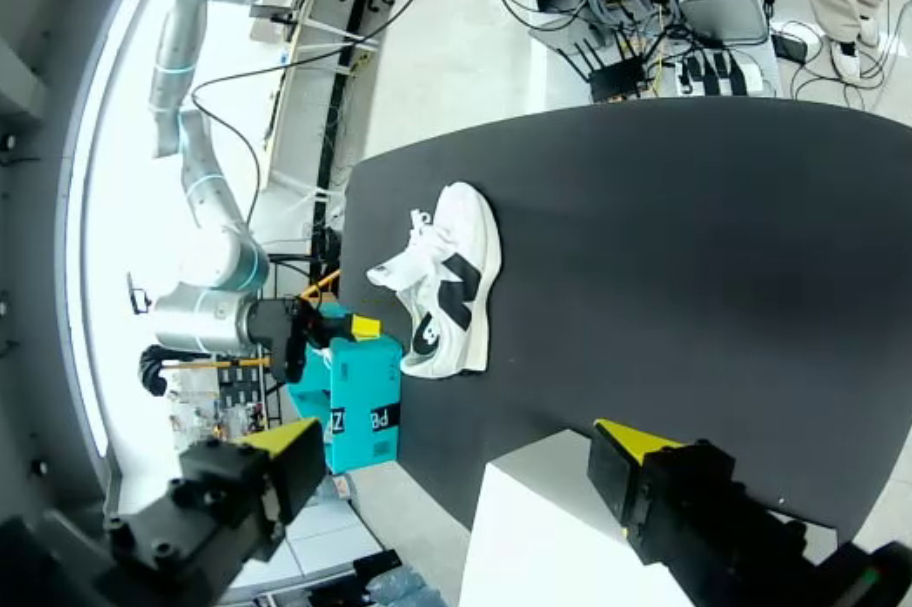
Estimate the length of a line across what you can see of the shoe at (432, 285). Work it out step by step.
True span ~ 14.8 cm
Opposite edges: (395, 295), (500, 269)
Apparent span = sqrt((500 - 395)**2 + (295 - 269)**2) = 108 px
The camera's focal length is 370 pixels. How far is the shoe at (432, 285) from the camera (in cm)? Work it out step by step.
Distance = focal length * true span / apparent span = 370 * 14.8 / 108 = 50.7 cm
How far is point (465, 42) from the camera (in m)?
1.76
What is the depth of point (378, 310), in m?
0.82
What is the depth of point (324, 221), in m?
3.33
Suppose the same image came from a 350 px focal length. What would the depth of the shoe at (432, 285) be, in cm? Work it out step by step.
Distance = focal length * true span / apparent span = 350 * 14.8 / 108 = 48.0 cm
